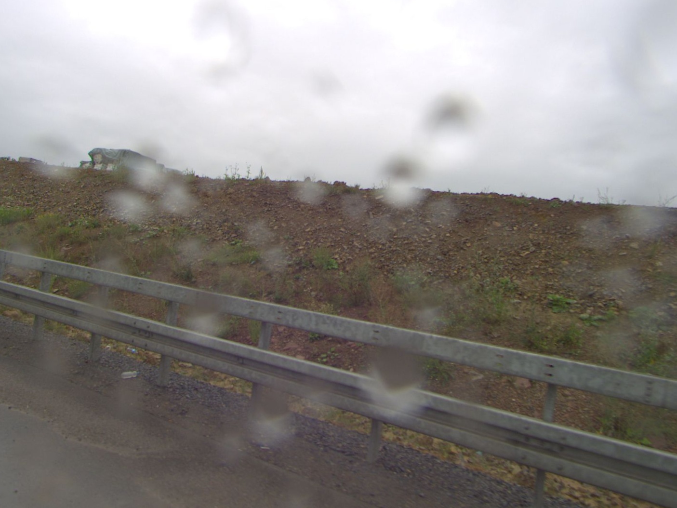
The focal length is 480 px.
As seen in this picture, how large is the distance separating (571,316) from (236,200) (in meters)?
11.1

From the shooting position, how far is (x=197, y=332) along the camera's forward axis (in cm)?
990

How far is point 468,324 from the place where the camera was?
9.19 meters

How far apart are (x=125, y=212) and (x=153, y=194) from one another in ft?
4.84

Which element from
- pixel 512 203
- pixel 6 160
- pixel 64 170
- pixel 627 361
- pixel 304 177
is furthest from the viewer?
pixel 6 160

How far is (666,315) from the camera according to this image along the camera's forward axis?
8866 mm

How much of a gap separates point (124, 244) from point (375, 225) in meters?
7.85

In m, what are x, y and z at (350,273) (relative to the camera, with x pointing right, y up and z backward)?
(0.28, -0.45, -11.62)

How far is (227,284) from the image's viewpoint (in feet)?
38.2

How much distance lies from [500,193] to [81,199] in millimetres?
15926

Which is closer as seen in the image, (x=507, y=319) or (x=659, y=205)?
(x=507, y=319)

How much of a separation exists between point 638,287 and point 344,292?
573 cm

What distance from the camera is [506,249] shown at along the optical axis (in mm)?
11403

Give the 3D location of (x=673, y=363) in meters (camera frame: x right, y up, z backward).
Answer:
(5.00, -1.59, -7.53)

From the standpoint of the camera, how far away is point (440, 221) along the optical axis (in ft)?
43.0

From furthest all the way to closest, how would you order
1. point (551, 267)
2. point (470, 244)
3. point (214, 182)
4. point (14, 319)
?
point (214, 182)
point (470, 244)
point (551, 267)
point (14, 319)

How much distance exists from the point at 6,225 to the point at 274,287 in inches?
494

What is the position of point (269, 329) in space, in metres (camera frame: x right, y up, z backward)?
(-0.71, -0.74, -4.77)

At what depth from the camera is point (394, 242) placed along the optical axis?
12.6 metres

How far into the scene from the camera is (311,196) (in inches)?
630

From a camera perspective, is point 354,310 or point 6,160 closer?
point 354,310

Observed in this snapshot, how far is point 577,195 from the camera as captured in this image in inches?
517

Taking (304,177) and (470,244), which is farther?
(304,177)
